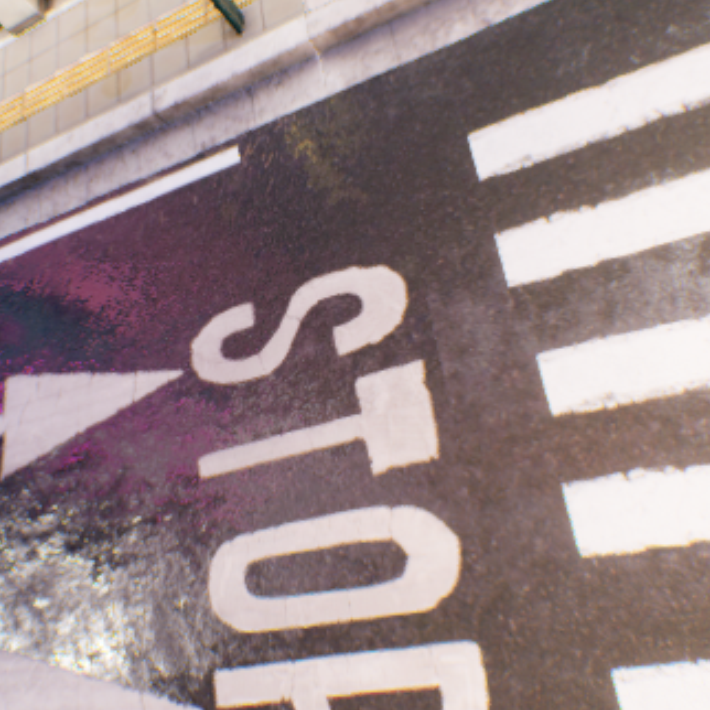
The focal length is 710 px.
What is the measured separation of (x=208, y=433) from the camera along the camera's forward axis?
465cm

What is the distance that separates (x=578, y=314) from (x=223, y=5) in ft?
10.8

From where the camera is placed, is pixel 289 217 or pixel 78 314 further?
pixel 78 314

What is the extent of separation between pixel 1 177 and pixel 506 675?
5.45 metres

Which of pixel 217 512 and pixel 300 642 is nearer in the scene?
pixel 300 642

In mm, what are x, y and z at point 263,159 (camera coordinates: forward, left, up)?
(5052, 687, 1448)

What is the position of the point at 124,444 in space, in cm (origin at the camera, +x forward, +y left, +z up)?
(489, 165, -62)

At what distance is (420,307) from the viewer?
431 cm

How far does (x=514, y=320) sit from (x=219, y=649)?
258 cm

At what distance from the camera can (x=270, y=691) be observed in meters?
4.09

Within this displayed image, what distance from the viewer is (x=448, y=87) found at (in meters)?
4.61

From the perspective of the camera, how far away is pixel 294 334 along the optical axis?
4.59 metres

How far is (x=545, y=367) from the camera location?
3954 millimetres

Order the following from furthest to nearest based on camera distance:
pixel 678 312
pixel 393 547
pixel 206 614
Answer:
1. pixel 206 614
2. pixel 393 547
3. pixel 678 312

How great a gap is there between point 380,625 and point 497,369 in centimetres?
152

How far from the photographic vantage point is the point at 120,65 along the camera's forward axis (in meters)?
5.63

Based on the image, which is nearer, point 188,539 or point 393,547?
point 393,547

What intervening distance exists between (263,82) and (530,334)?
2820mm

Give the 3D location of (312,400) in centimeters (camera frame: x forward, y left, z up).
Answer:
(443, 29, -27)

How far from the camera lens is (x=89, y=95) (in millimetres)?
5689

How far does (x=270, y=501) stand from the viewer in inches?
172

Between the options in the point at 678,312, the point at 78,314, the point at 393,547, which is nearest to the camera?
the point at 678,312

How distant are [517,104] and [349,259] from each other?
140 centimetres
